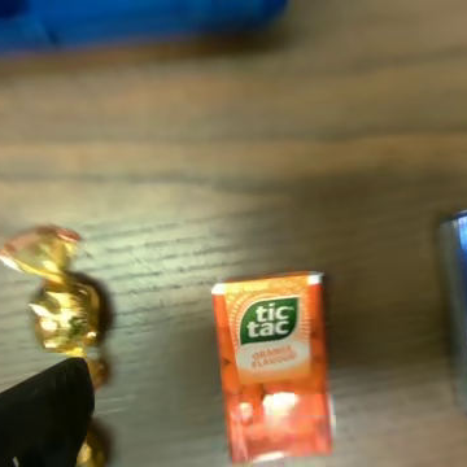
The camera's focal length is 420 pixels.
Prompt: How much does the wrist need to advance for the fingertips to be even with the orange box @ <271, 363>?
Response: Something like 3.8 centimetres.

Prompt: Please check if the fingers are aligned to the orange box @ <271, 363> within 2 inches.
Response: Yes.

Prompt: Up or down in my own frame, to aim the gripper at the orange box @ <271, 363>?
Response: Move the gripper down.

